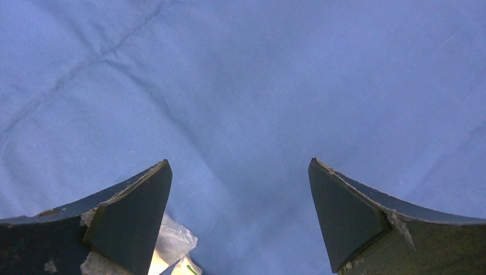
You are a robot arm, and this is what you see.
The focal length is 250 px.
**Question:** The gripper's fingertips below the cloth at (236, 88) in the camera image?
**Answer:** Yes.

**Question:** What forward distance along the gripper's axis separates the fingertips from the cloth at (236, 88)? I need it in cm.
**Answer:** 12.0 cm.

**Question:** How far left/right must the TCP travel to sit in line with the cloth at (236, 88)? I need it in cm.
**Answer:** 0.3 cm left.

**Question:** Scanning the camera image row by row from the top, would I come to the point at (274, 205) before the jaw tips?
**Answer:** No.

